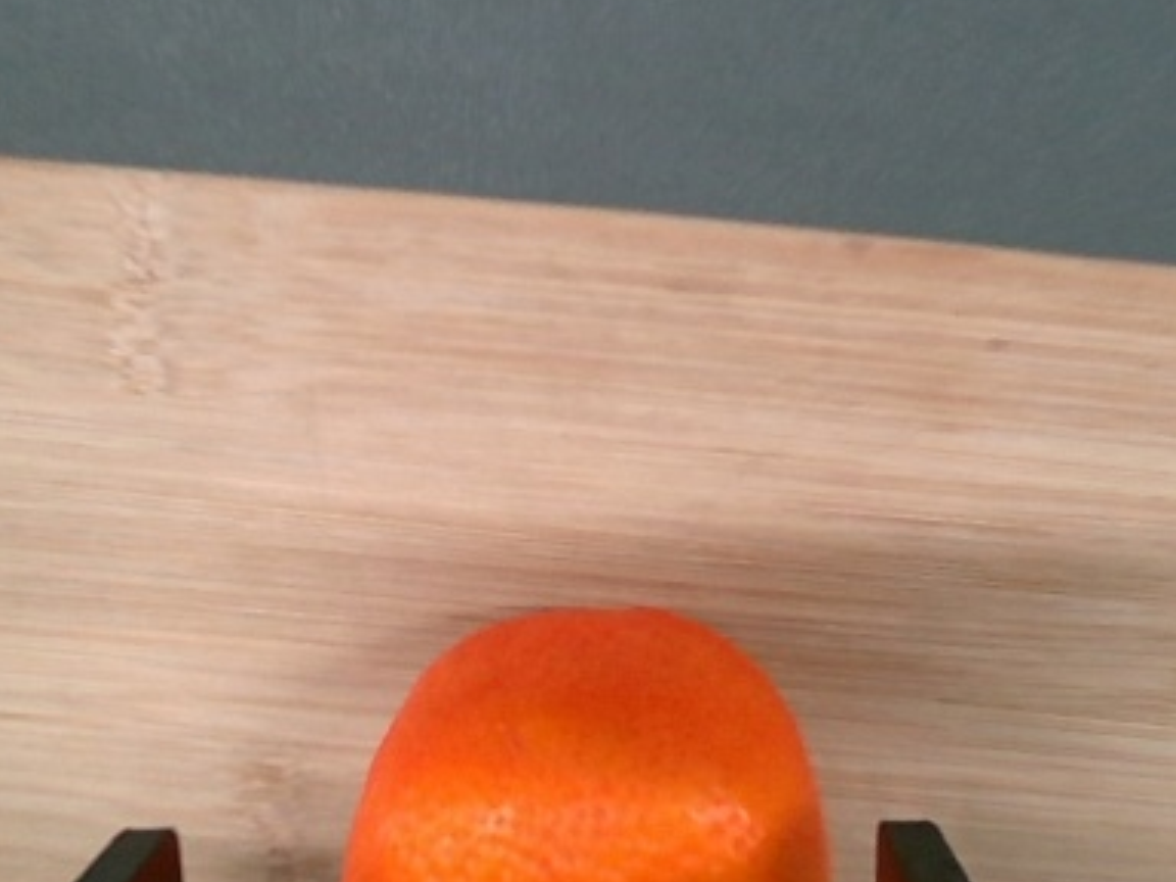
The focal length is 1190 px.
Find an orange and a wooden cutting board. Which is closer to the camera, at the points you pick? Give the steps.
Orange: at (589, 871), depth: about 13.9 cm
Wooden cutting board: at (65, 500), depth: about 19.3 cm
Compare the depths: 13.9 < 19.3
Closer: orange
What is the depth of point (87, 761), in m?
0.20
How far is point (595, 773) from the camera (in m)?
0.14
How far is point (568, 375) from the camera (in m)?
0.19
